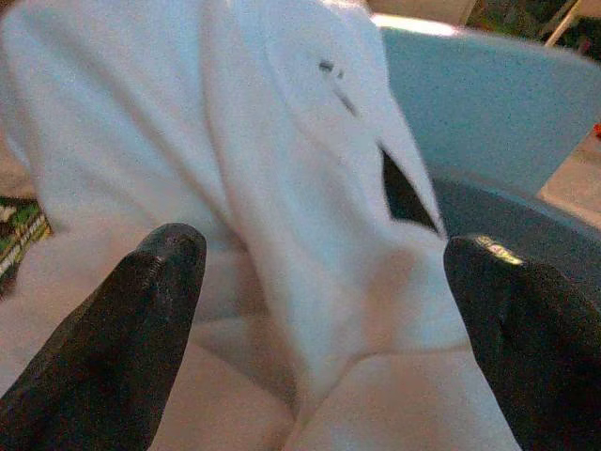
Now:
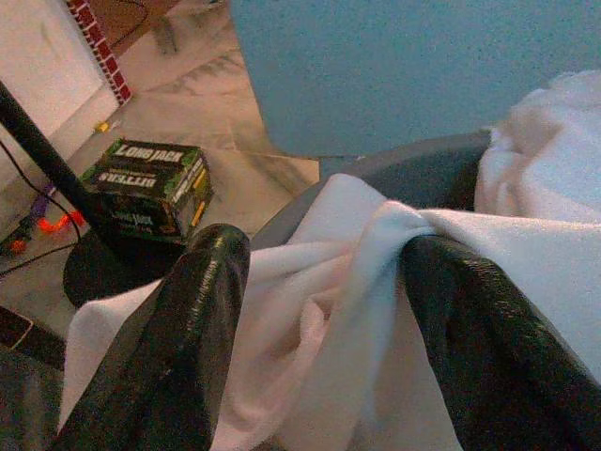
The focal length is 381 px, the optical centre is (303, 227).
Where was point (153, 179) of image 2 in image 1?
out of view
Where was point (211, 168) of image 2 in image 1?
hidden
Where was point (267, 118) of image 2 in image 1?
hidden
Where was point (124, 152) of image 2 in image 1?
out of view
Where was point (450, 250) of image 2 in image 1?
on the gripper
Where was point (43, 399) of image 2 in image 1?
out of view
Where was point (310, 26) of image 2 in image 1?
hidden
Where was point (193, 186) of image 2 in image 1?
hidden
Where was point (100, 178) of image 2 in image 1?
out of view
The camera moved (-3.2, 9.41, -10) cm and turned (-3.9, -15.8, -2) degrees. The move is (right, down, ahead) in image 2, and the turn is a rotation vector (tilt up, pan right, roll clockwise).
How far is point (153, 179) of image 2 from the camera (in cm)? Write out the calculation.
In image 1: out of view, so can't triangulate
Depth ~ 86.8 cm
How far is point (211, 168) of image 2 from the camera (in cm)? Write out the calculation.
In image 1: hidden, so can't triangulate
Depth ~ 108.9 cm
